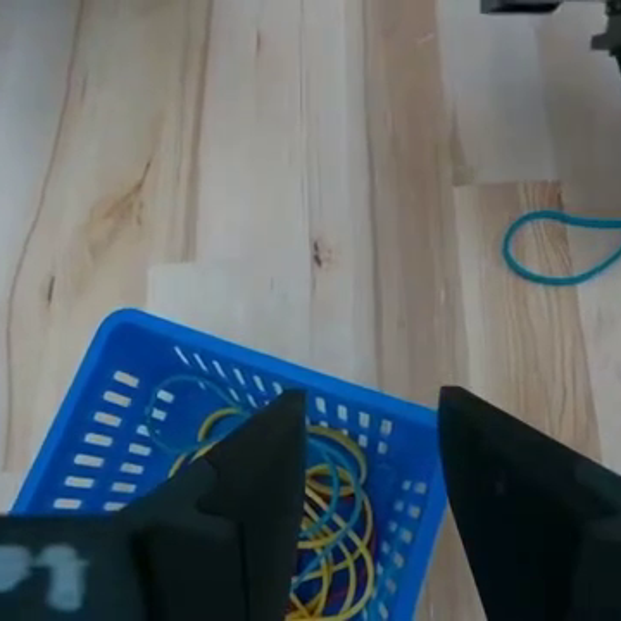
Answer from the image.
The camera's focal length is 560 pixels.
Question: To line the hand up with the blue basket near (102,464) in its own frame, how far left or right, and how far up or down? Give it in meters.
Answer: Left by 0.085 m and down by 0.055 m

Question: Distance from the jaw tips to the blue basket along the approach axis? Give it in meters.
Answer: About 0.061 m

